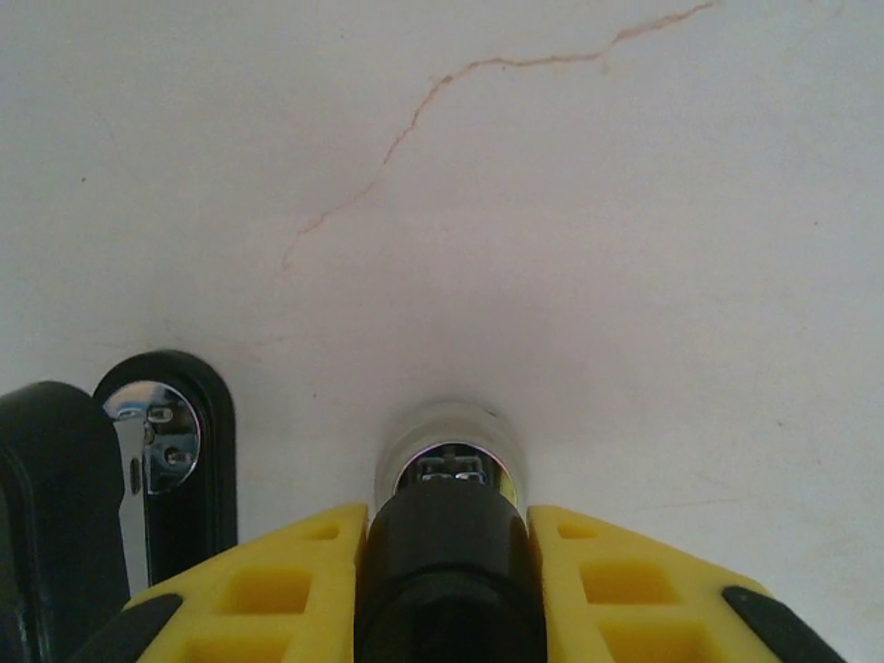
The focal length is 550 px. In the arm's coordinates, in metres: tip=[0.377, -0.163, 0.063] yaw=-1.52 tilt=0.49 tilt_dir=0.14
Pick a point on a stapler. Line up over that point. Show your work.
Stapler: at (203, 497)
Where the gripper would land: (451, 532)
Error right in the image: about -0.063 m
Error up in the image: about -0.005 m, after correcting for the viewing angle (in raw pixels, the point is above the landing spot)
Image right, in the arm's axes = (cos(yaw), sin(yaw)) = (cos(-1.52), sin(-1.52)) = (0.051, -0.999)
Image up, in the arm's axes = (-sin(yaw), cos(yaw)) = (0.999, 0.051)
Move = error right * image right + error up * image up = -0.063 * (0.051, -0.999) + (-0.005) * (0.999, 0.051) = (-0.008, 0.063) m
Target = tip + move = (0.377, -0.163) + (-0.008, 0.063) = (0.369, -0.100) m
Length of the move = sqrt((-0.008)^2 + 0.063^2) = 0.064 m
Lined up to begin with (within 0.02 m)? 0.064 >= 0.02, so no
